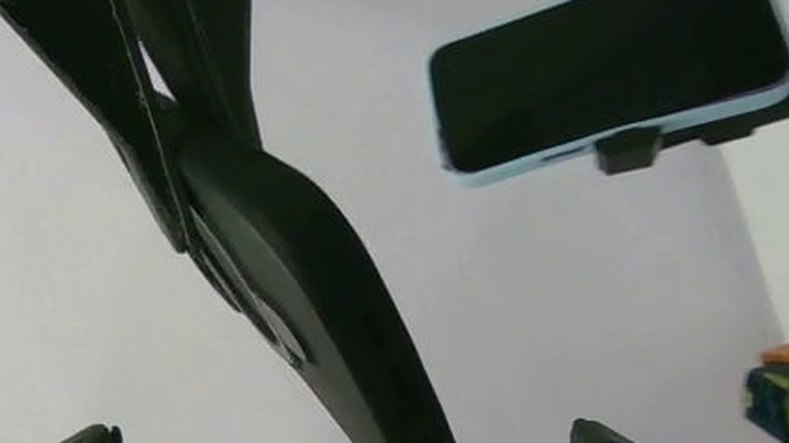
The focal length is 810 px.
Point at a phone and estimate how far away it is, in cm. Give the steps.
Position in the image: (659, 51)
Edges: (435, 115), (780, 16)
Size in pixels = √((780 - 435)² + (115 - 16)²) = 359 px
Actual size ≈ 14.7 cm
Distance from the camera = focal length × actual size / size in pixels = 810 × 14.7 / 359 = 33.2 cm
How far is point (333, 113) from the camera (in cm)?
73.1
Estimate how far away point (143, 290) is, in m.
0.720
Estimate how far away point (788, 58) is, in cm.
32.3
